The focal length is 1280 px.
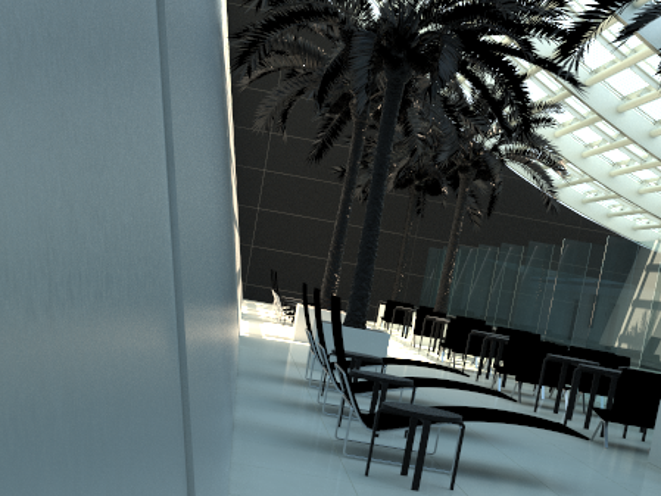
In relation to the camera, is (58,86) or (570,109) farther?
(570,109)

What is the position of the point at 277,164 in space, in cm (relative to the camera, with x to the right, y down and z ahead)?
(-172, -264, 4251)

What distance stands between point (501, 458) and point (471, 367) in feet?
46.4

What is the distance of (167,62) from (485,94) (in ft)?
52.3

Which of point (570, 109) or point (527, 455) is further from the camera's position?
point (570, 109)

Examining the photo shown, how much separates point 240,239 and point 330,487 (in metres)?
34.7

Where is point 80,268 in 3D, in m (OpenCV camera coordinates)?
(-0.29, 0.03, 1.51)

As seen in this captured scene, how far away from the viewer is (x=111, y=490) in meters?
1.66

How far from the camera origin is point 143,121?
270 cm

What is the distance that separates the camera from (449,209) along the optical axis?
4287 cm

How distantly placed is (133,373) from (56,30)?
0.76m

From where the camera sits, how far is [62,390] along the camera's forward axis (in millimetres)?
1298

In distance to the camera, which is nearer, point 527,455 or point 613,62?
point 527,455

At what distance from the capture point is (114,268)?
1897mm

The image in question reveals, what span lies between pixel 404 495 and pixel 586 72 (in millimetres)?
23506

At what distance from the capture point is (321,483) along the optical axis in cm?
800

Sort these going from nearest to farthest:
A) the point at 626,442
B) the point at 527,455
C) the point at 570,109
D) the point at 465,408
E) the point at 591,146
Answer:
the point at 465,408
the point at 527,455
the point at 626,442
the point at 570,109
the point at 591,146

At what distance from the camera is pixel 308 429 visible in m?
10.7

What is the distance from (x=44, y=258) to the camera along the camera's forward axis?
125 centimetres

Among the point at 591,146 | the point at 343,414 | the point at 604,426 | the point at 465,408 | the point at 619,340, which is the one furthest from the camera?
the point at 591,146

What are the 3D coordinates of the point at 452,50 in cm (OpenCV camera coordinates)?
(152, -241, 1658)

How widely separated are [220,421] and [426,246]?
120 feet

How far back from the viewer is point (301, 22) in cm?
1851
